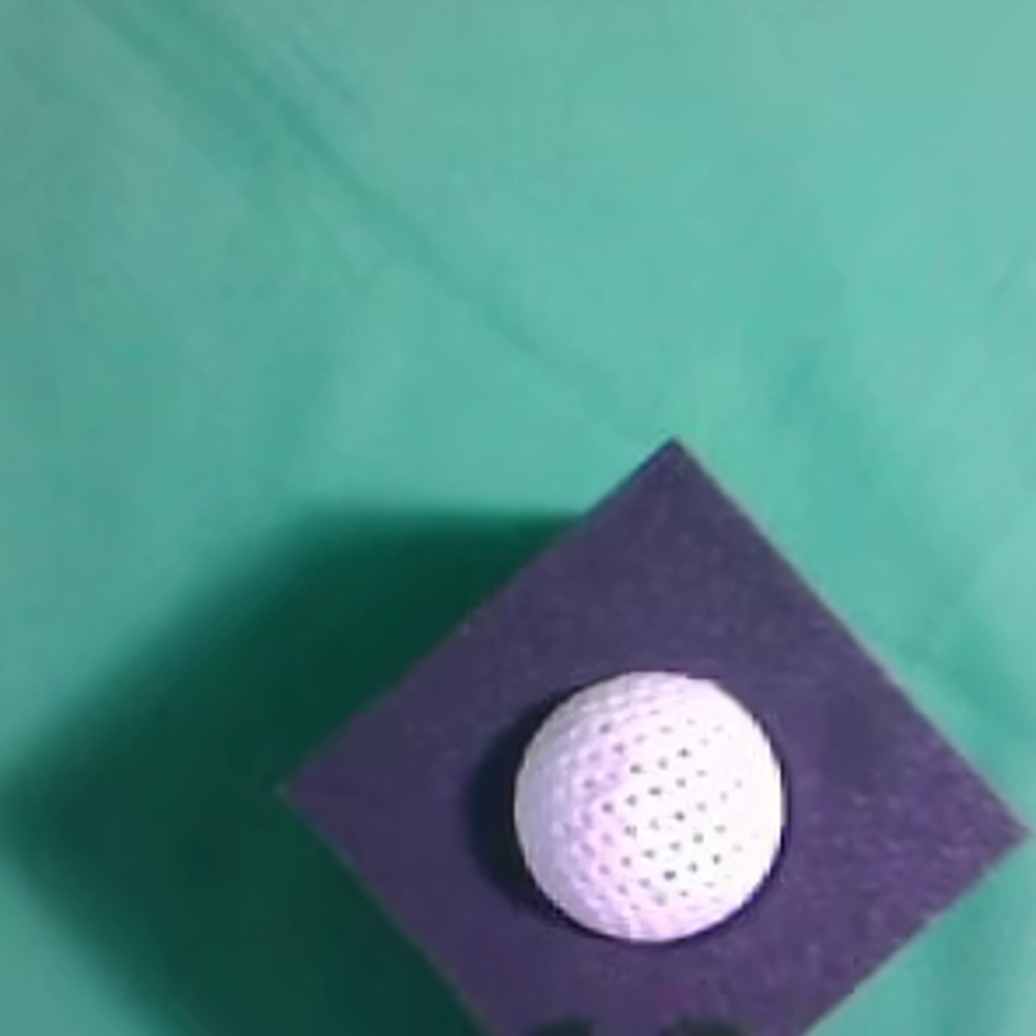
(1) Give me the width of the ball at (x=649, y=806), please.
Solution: approx. 0.041 metres
